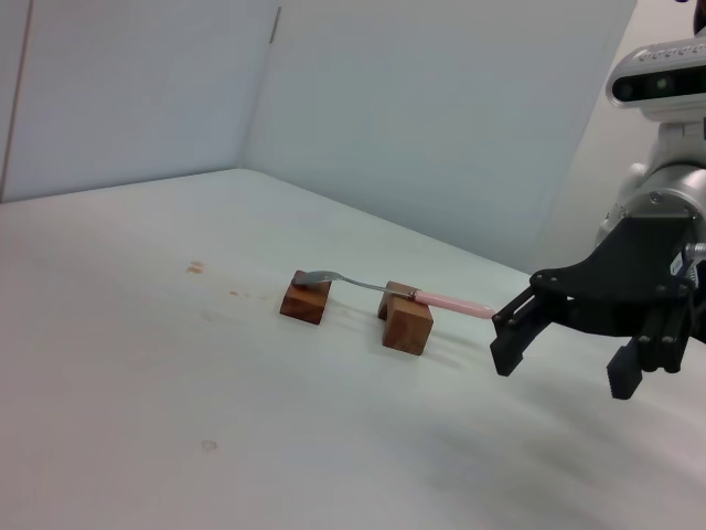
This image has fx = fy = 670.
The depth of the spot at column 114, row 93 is 60.1 centimetres.
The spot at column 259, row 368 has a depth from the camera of 39.8 centimetres.
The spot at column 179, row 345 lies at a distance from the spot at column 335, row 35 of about 54.6 centimetres.
